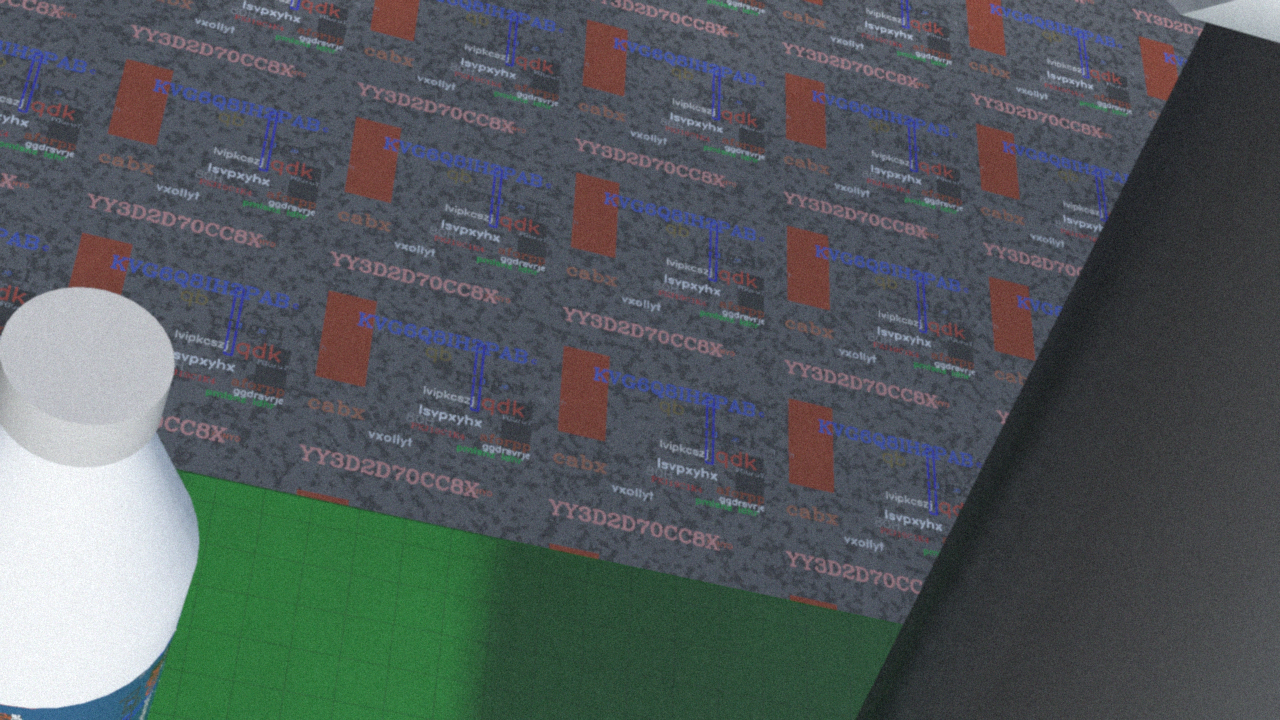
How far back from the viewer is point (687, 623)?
63.9 centimetres

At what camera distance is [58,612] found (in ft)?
1.386

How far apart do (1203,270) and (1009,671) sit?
2.51 inches

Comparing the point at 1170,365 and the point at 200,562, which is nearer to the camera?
the point at 1170,365

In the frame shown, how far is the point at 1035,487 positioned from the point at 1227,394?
0.037m

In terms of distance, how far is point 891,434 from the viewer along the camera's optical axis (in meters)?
1.733

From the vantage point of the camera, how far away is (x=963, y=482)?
172.7 cm

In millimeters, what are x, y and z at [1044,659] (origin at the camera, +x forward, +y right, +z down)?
(303, 53, 39)

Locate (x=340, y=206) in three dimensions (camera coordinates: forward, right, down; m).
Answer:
(1.696, -0.221, -0.113)

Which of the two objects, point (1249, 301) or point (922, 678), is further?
point (922, 678)

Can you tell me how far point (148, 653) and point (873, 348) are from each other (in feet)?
4.478

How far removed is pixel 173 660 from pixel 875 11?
5.039 feet

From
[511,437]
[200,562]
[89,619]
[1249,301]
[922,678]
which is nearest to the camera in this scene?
[1249,301]

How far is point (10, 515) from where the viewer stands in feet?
1.353

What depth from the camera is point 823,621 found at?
65.5 centimetres

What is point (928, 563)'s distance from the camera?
1668 mm

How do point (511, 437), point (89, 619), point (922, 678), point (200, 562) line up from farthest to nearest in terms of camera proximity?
point (511, 437), point (200, 562), point (89, 619), point (922, 678)

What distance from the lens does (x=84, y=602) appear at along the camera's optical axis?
1.389 ft

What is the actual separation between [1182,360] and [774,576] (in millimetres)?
1346

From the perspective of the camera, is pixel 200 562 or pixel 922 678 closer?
pixel 922 678

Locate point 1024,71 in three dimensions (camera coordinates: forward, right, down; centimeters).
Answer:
(204.8, 34.3, -25.7)

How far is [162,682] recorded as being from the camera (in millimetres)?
577

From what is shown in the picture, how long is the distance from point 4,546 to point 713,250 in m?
1.391
